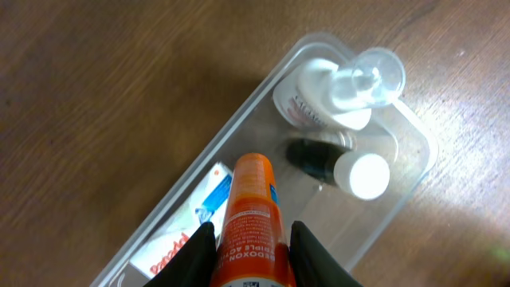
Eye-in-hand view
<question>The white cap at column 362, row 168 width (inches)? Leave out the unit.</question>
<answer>1.3</answer>
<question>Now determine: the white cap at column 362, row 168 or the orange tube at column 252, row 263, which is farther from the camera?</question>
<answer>white cap</answer>
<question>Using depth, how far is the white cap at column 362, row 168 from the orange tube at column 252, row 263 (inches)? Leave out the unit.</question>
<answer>4.5</answer>
